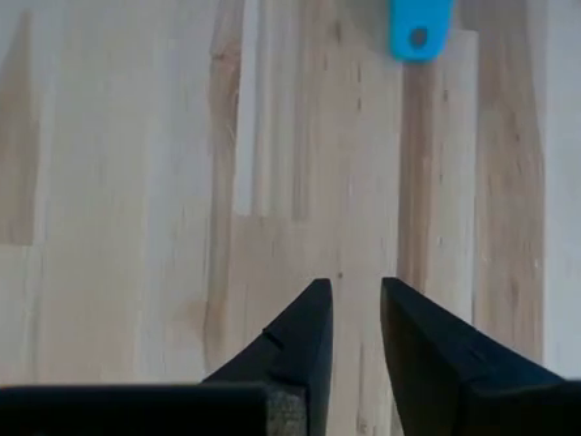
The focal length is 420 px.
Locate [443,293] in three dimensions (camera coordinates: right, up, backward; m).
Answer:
(0.084, -0.041, -0.227)

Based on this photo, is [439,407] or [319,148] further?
[319,148]

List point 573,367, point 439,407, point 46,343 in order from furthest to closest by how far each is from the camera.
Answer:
1. point 573,367
2. point 46,343
3. point 439,407

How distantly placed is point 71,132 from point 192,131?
0.192 feet

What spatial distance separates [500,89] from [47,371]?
0.281 metres

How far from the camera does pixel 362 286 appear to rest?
0.223m

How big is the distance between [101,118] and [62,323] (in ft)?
0.335

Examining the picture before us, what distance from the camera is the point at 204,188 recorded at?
0.721 ft

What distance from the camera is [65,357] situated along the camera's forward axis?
20.9 cm

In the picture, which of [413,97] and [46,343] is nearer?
[46,343]

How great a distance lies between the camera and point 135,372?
211 mm

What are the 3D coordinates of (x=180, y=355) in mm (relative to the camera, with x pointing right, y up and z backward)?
(-54, -69, -213)

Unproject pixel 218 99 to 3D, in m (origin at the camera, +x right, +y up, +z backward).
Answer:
(-0.037, 0.061, -0.223)

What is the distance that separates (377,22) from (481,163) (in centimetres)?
9.8

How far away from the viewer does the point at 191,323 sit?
21.5 centimetres

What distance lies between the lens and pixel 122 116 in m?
0.219

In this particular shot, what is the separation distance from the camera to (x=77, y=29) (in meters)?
0.220

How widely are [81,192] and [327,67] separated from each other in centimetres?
14.1

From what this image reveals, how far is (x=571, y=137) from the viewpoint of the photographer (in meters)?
0.239

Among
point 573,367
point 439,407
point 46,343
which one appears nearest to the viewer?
point 439,407

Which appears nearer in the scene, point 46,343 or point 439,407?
point 439,407

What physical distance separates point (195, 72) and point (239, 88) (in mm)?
24

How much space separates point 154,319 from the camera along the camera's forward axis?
0.214 m
